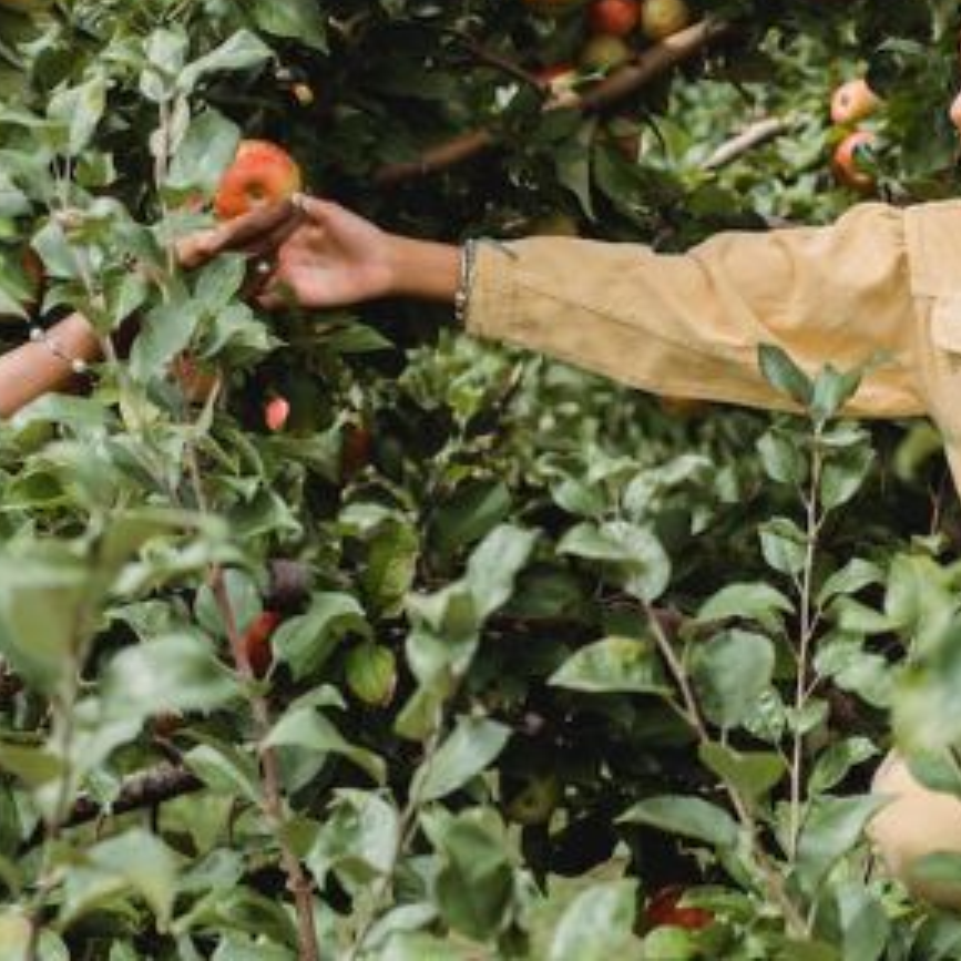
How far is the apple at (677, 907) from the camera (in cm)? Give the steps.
Edge pixels: (643, 914), (712, 915)
Physical size ≈ 5.6 cm
Size in the image = √((712 − 643)² + (915 − 914)²) = 69 px
Focal length ≈ 2340 px
Distance from the camera = focal length × physical size / size in the image = 2340 × 5.6 / 69 = 189.9 cm
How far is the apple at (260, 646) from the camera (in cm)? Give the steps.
Edge pixels: (271, 609), (256, 676)
Physical size ≈ 5.3 cm
Size in the image = √((271 − 256)² + (676 − 609)²) = 69 px
Distance from the camera = focal length × physical size / size in the image = 2340 × 5.3 / 69 = 179.7 cm
